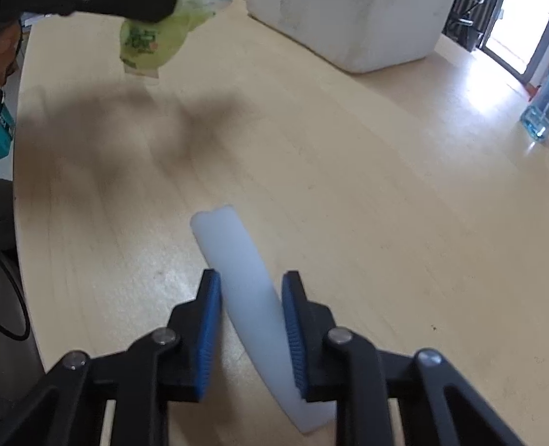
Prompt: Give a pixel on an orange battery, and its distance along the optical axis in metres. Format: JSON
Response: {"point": null, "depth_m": null}

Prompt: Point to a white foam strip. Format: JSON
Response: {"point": [245, 285]}

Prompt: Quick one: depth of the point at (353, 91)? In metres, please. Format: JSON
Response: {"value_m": 0.222}

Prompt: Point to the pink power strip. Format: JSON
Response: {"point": null}

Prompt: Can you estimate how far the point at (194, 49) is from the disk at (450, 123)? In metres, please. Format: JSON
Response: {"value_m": null}

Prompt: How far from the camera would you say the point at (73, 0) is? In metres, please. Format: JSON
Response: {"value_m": 0.073}

